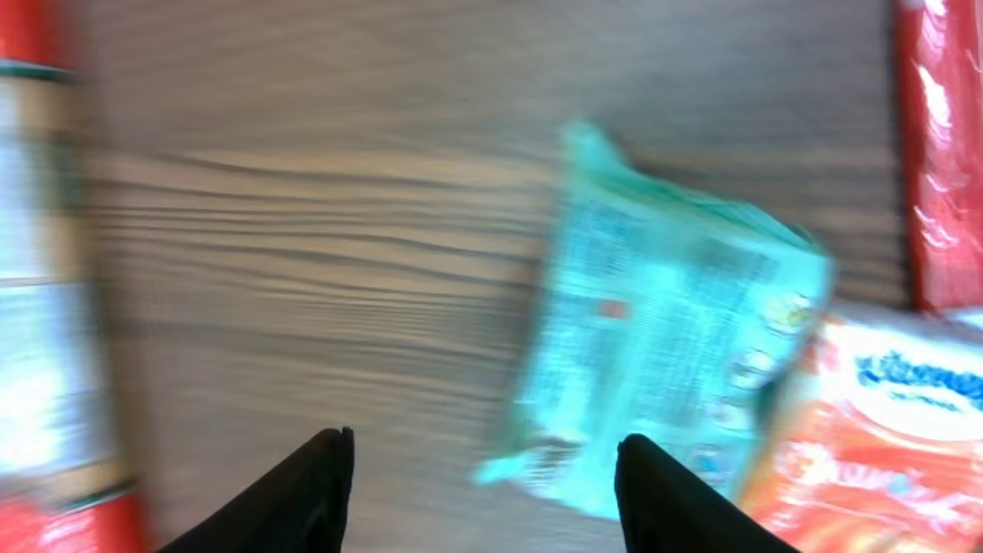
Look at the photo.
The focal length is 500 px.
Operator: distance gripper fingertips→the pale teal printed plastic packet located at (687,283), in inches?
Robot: 3.3 in
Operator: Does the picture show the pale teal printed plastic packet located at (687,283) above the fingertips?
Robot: yes
